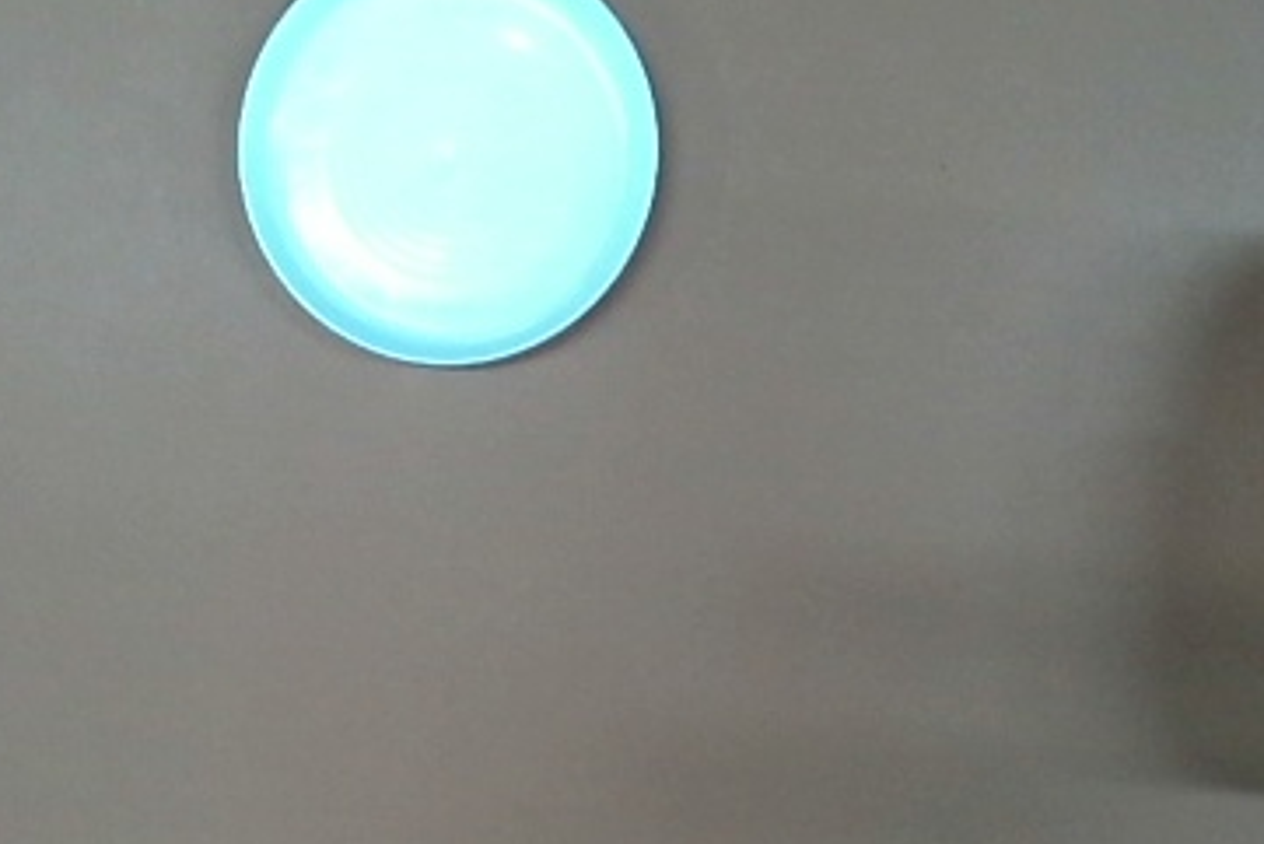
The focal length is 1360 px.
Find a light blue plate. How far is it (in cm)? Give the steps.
Location: (453, 120)
Edge pixels: (239, 148), (656, 148)
Apparent size = 656 - 239 = 417 px
Real size ≈ 18.4 cm
Depth = focal length × real size / apparent size = 1360 × 18.4 / 417 = 60.0 cm
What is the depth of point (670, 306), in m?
0.618
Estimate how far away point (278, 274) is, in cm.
60.5
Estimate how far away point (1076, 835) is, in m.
0.643
